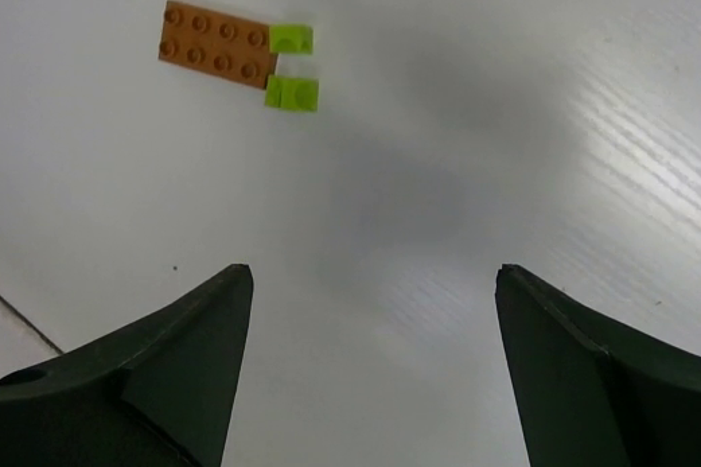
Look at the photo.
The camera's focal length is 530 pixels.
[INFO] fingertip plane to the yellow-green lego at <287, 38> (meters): 0.141
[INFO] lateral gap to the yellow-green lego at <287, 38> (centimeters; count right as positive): -4.1
